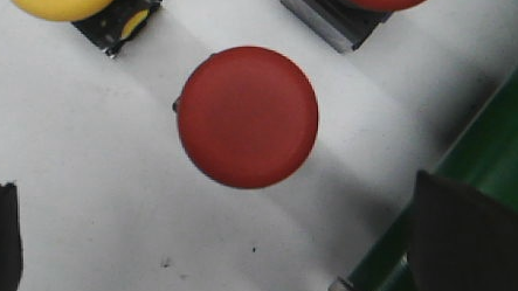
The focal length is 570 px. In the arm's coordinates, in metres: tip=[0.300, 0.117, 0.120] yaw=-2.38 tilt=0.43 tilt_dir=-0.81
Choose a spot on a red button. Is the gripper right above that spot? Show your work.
Red button: at (246, 105)
Going straight down, the gripper lands at: (206, 191)
Offset right in the picture ≈ 0.008 m
Offset up in the picture ≈ 0.031 m
Picture right, in the arm's axes = (cos(yaw), sin(yaw)) = (cos(-2.38), sin(-2.38)) = (-0.724, -0.690)
Picture up, in the arm's axes = (-sin(yaw), cos(yaw)) = (0.690, -0.724)
Move = offset right · picture right + offset up · picture up = 0.008 · (-0.724, -0.690) + 0.031 · (0.690, -0.724) = (0.016, -0.028) m
Target = tip + move = (0.300, 0.117) + (0.016, -0.028) = (0.316, 0.089) m
Length of the move = √(0.016² + (-0.028)²) = 0.032 m
Lined up (within 0.02 m)? 0.032 ≥ 0.02, so no
